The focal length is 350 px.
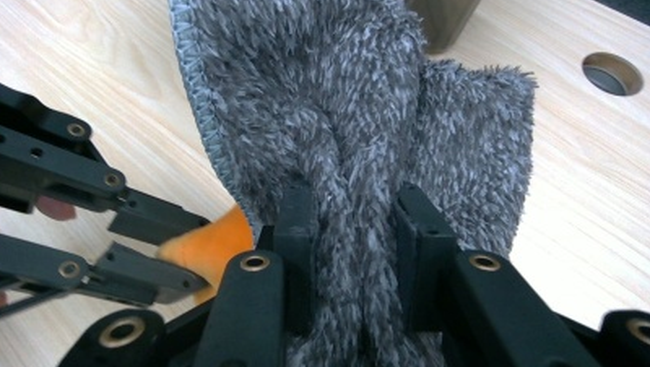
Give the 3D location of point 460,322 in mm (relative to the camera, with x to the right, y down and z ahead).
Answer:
(26, 27, 68)

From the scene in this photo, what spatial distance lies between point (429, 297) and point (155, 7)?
0.34 metres

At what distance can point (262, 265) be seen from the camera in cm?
7.1

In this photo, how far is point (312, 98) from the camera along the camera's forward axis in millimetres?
101

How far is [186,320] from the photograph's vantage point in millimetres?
67

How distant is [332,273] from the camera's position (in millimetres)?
83

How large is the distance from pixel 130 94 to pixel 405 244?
0.26m

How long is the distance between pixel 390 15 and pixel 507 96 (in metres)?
0.05

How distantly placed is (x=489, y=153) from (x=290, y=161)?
68 mm

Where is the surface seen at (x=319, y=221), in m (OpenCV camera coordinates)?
(-0.001, 0.009, 0.088)

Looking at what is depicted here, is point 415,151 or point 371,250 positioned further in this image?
point 415,151

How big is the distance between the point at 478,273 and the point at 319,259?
35 mm

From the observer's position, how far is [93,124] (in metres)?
0.25

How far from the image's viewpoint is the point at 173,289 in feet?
0.36

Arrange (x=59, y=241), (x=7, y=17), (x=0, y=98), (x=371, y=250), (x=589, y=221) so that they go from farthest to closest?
(x=7, y=17) > (x=589, y=221) > (x=59, y=241) > (x=0, y=98) > (x=371, y=250)

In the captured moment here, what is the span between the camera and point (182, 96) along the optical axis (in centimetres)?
26.9

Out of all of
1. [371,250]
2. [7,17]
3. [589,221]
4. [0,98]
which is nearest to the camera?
[371,250]

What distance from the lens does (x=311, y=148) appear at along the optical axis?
0.10m

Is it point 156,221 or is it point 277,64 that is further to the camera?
point 156,221

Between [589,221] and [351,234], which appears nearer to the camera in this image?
[351,234]

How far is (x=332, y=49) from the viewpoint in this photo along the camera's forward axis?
100mm

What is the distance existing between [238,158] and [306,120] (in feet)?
0.07

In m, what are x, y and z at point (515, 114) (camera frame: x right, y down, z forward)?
(0.066, -0.024, 0.122)
